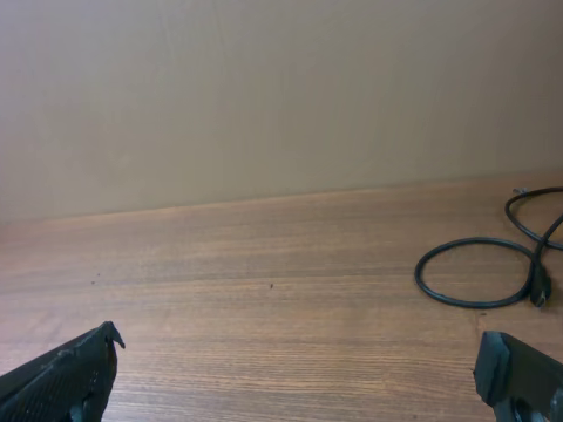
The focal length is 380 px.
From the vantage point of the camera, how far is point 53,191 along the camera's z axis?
0.766 metres

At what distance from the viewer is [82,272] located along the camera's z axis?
557mm

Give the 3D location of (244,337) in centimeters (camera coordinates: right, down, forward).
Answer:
(-3.5, 12.1, 36.9)

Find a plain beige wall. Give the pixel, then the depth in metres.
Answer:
[282,95], 0.581 metres

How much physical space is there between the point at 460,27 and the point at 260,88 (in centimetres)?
29.0

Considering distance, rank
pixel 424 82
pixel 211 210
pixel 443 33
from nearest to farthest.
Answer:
pixel 443 33, pixel 424 82, pixel 211 210

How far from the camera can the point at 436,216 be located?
1.607ft

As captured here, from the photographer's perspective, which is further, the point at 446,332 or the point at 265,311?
the point at 265,311

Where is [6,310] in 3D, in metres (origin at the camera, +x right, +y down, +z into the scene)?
(-0.355, 0.128, 0.508)

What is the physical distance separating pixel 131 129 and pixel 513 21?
1.957 feet

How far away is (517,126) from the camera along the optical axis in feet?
1.719

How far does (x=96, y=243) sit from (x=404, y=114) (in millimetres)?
530

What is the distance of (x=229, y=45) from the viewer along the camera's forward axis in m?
0.565

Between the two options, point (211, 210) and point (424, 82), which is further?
point (211, 210)

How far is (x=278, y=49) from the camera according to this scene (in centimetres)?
55.2

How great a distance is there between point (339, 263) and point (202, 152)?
333 millimetres

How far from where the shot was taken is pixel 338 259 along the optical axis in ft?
1.478

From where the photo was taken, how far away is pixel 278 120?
1.969 feet
